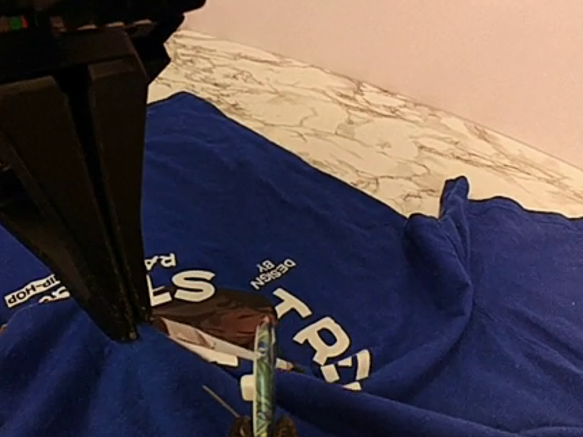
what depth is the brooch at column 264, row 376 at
4.0 inches
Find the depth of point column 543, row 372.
9.4 inches
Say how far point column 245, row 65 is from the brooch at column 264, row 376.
24.3 inches
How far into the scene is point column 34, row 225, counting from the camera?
4.6 inches
